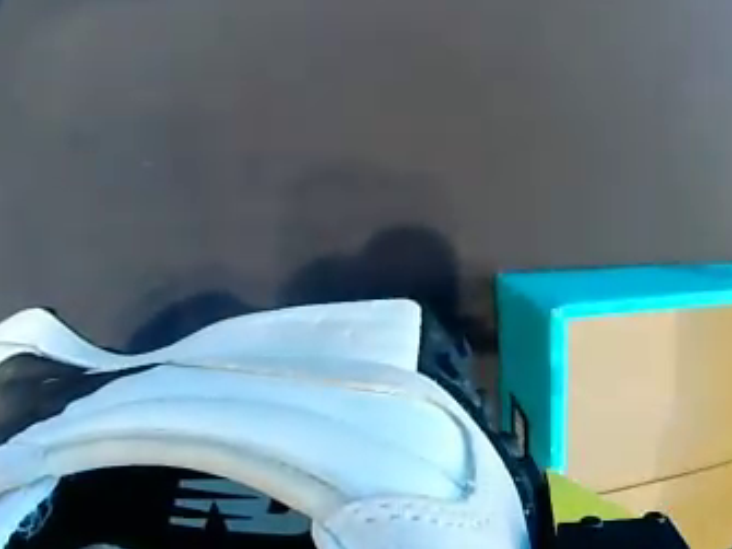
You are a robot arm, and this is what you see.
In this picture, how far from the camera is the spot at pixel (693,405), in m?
0.331

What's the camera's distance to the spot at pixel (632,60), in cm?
30.7

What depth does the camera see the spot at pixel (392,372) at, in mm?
101

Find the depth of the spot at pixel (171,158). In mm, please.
353

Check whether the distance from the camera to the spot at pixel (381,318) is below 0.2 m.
yes

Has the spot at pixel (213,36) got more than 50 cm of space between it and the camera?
no

